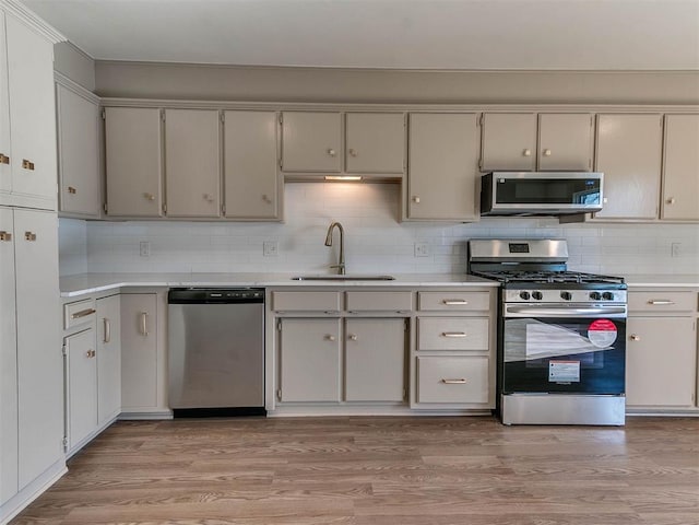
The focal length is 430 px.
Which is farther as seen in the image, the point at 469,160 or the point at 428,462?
the point at 469,160

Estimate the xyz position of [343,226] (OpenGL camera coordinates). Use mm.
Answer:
(-48, 281, -3387)

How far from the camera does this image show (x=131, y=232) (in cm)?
329

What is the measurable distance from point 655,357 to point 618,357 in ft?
1.08

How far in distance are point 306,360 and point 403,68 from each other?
7.11ft

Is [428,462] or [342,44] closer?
[428,462]

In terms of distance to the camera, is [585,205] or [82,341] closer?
[82,341]

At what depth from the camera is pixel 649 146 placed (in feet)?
10.1

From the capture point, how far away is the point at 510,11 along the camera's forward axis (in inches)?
93.0

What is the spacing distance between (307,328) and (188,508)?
1211 millimetres

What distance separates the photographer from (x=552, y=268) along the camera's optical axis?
335 centimetres

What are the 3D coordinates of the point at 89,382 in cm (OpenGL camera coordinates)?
(-146, -67, -240)

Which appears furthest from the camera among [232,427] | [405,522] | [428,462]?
[232,427]

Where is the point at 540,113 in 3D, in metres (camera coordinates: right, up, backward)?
(1.36, 1.06, -3.05)

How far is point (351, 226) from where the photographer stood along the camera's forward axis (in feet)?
11.1

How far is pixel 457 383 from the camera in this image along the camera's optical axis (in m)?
2.83

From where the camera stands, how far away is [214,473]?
2.16 m

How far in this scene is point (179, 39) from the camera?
2.70m

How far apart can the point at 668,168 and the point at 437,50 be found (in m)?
1.88

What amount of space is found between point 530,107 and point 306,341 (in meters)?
2.27

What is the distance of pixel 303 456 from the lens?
2328 millimetres

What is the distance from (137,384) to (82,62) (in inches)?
85.5

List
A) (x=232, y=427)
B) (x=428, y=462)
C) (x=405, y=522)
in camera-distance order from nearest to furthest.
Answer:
1. (x=405, y=522)
2. (x=428, y=462)
3. (x=232, y=427)
